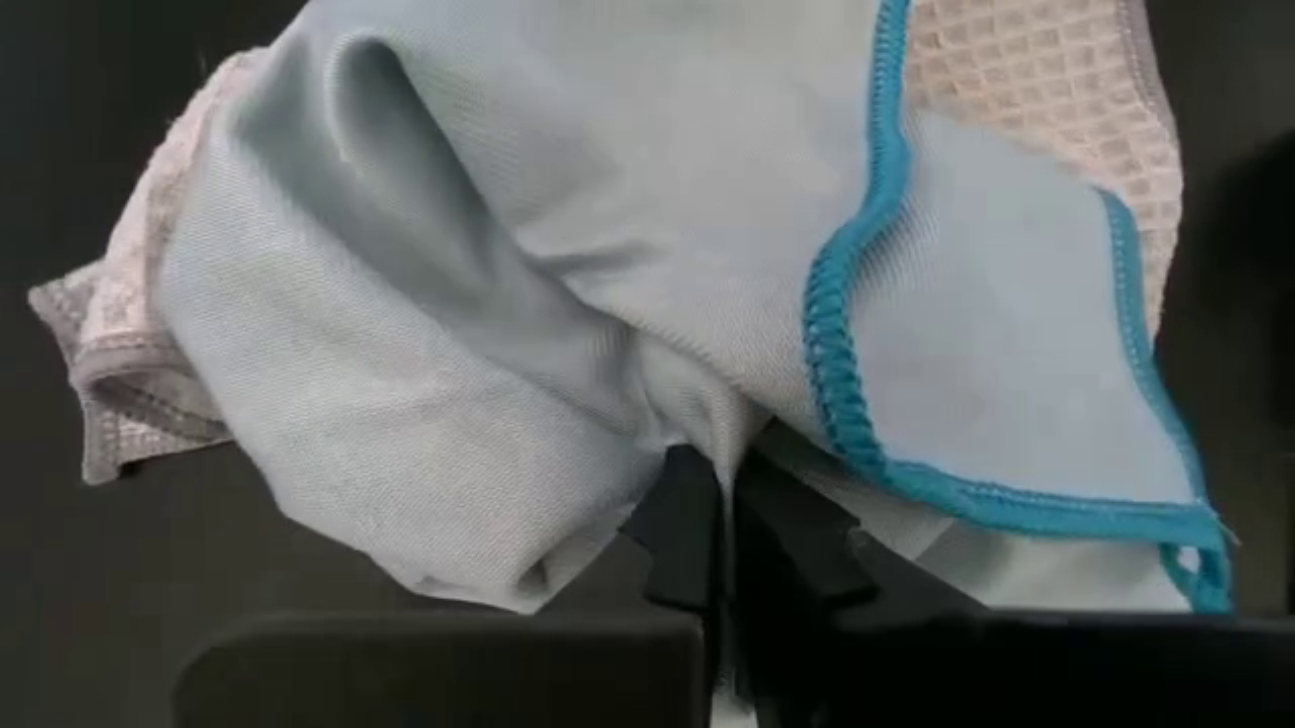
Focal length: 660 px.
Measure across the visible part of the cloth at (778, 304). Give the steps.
Real size ≈ 18.5 cm
Edges: (162, 306), (1142, 303)
Apparent size = √((1142 - 162)² + (306 - 303)²) = 980 px
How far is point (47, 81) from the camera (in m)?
0.155
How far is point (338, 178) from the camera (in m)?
0.103
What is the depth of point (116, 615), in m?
0.145
